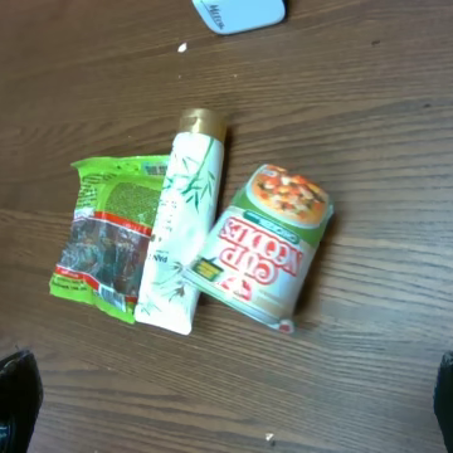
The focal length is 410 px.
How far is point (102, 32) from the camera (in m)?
0.556
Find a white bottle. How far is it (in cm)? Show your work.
Pixel: (186, 203)
Edge pixels: (161, 325), (208, 110)
Apparent span = √((208 - 161)² + (325 - 110)²) = 220 px
Physical span ≈ 20.3 cm
Distance = focal length · physical span / apparent span = 410 · 20.3 / 220 = 37.8 cm
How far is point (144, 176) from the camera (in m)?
0.437
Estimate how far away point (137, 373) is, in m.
0.411
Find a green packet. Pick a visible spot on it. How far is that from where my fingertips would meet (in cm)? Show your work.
Where the fingertips would meet: pixel (234, 374), depth ≈ 9.5 cm
Green packet: pixel (95, 281), depth ≈ 42.5 cm
Ahead = object depth - fingertip depth = 42.5 - 9.5 = 33.0 cm
Right of the fingertips ≈ -14.6 cm
Down from the fingertips ≈ 2.4 cm
Distance = √(ahead² + right² + down²) = √(33.0² + (-14.6)² + 2.4²) = 36.2 cm
